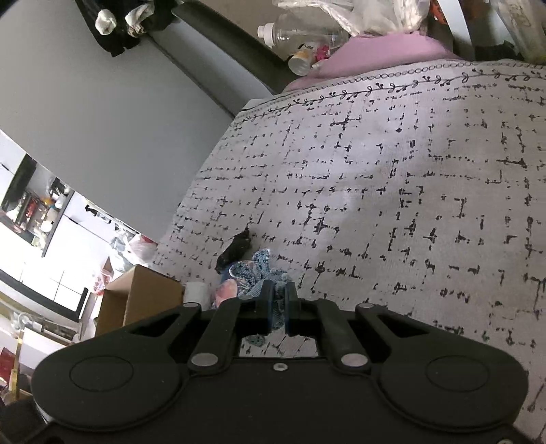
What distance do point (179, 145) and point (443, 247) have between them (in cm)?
145.8

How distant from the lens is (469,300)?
0.129 metres

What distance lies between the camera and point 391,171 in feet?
0.761

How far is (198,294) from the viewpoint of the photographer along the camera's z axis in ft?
0.987

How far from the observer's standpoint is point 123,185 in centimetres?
115.9

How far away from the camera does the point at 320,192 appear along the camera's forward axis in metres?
0.282

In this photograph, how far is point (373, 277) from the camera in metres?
0.192

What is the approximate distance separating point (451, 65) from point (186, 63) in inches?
56.30

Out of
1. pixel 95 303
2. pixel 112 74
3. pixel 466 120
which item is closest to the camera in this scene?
pixel 466 120

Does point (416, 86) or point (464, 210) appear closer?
point (464, 210)

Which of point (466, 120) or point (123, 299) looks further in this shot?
point (123, 299)

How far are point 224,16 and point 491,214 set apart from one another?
67.8 cm

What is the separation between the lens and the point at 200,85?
52.62 inches

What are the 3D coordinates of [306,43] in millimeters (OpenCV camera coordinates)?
(66, -466, 534)

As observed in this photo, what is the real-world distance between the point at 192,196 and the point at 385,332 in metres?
0.474

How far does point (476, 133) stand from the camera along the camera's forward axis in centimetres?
17.8

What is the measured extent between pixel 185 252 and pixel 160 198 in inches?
41.86

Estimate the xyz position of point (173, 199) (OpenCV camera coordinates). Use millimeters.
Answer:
(-616, -145, 1376)

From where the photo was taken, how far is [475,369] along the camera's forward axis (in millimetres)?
41

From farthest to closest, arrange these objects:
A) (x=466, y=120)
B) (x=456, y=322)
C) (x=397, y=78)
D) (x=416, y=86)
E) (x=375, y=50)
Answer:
(x=375, y=50) → (x=397, y=78) → (x=416, y=86) → (x=466, y=120) → (x=456, y=322)

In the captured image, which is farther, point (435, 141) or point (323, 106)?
point (323, 106)

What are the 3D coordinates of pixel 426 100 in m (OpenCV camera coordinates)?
(0.168, -0.143, 0.233)

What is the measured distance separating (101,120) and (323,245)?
4.409 ft
